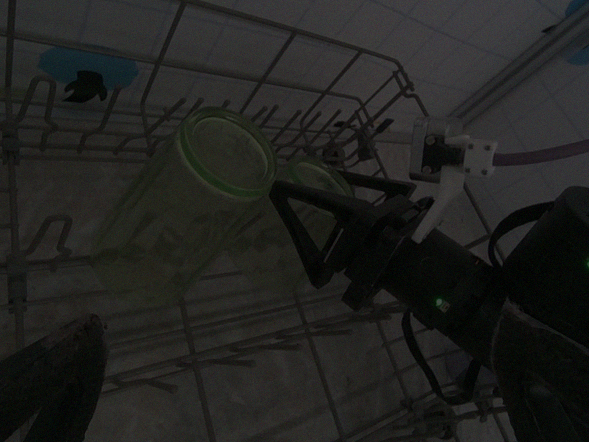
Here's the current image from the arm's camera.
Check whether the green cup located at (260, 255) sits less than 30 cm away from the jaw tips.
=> Yep
